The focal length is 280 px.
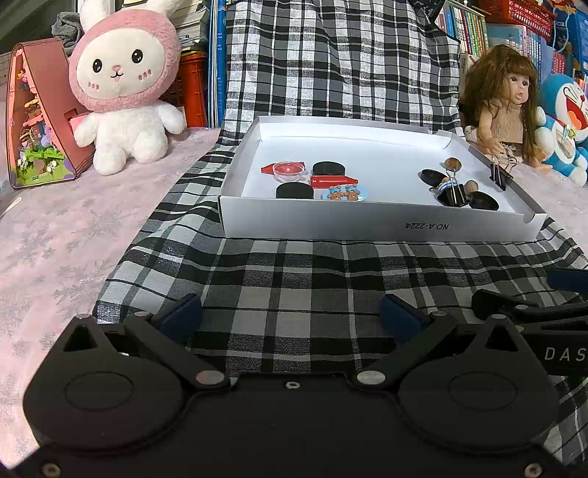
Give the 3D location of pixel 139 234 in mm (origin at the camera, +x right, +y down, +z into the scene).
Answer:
(-124, 2, 199)

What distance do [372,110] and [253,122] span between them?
0.182 m

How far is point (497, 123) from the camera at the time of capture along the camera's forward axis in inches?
14.33

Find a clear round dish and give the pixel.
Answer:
(289,171)

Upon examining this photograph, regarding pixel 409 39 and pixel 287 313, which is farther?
pixel 409 39

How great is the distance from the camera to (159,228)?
0.204 m

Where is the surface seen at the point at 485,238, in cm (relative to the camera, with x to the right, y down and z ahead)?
(16.7, 0.6, 19.4)

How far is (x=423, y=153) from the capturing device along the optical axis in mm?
345

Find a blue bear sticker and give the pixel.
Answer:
[344, 194]

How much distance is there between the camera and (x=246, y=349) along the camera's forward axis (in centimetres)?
13.2

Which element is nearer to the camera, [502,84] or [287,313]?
[287,313]

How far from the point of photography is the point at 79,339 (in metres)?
0.064

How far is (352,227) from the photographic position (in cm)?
19.1

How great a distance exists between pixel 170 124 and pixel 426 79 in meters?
0.418

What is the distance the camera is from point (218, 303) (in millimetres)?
155

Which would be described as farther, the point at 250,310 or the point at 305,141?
the point at 305,141

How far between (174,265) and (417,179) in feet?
0.850

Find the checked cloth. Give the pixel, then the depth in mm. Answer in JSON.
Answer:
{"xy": [294, 279], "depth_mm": 171}

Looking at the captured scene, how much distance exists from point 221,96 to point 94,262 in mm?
349

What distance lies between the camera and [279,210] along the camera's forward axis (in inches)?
7.28

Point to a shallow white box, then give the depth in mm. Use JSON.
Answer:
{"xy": [368, 228], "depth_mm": 191}

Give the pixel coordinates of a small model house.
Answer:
[37,118]
